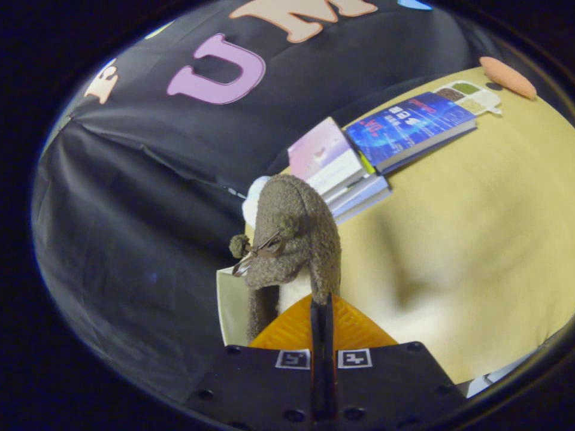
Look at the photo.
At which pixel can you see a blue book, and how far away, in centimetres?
(412, 126), 29.8 cm

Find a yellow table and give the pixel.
(475, 239)

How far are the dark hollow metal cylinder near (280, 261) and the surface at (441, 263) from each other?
not in the image

